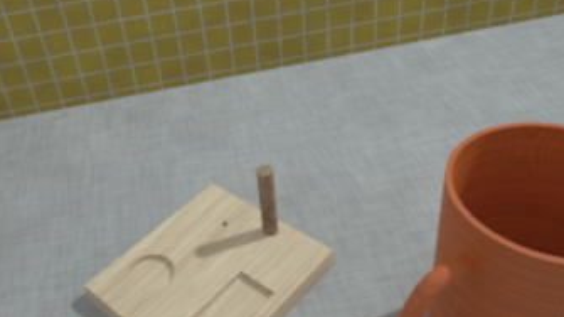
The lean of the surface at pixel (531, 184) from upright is 0 degrees.
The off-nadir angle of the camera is 50 degrees.
